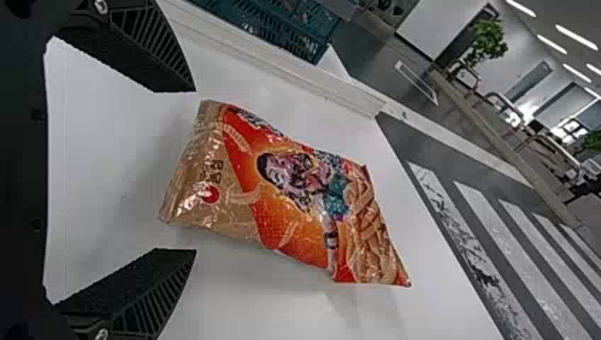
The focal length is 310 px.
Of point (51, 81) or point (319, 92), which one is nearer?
point (51, 81)

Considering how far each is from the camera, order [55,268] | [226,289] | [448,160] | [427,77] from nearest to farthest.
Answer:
[55,268], [226,289], [448,160], [427,77]

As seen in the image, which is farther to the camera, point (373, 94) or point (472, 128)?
point (472, 128)

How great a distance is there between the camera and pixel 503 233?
2.934 m

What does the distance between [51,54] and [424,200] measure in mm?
2456

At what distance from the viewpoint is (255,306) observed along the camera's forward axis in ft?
0.754

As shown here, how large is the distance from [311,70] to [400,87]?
465.7 centimetres

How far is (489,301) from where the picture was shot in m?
1.931

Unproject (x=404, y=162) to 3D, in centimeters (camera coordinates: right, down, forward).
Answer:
(87.8, -5.7, 272.1)

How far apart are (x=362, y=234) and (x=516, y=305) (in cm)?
245.2

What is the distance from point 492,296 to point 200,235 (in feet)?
7.593

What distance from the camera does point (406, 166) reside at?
2.696 metres

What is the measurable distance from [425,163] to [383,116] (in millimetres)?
669

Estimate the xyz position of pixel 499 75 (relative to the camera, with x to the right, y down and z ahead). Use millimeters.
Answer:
(6502, -3115, 10222)

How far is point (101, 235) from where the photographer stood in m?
0.202

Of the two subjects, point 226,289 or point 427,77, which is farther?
point 427,77

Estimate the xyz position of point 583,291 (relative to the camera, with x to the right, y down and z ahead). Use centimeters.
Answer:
(280.7, 124.0, 309.3)

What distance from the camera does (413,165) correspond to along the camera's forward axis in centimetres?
280.7

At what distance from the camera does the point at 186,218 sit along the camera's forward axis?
0.662 feet

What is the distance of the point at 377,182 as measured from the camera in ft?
1.570

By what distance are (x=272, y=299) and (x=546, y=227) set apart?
4.991 m

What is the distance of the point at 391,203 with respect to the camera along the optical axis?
1.500 feet

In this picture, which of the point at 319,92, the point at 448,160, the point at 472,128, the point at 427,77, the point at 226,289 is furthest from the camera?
the point at 427,77
